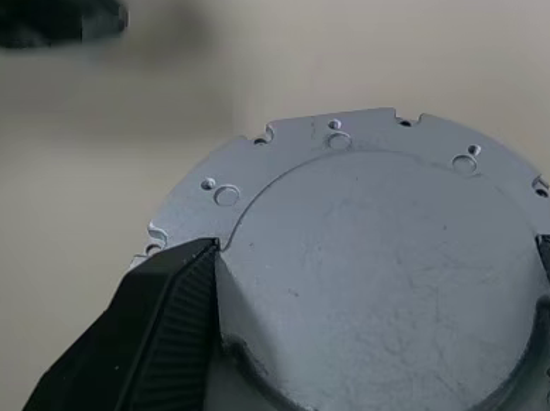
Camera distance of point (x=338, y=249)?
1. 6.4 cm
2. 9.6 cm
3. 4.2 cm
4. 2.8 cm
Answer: 2
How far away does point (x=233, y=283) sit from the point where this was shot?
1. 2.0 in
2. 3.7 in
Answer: 2
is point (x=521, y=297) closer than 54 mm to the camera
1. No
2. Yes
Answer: 1
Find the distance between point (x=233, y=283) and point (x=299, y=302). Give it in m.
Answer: 0.012 m
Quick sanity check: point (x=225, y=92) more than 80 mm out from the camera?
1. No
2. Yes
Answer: 2
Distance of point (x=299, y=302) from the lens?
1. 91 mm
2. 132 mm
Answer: 1
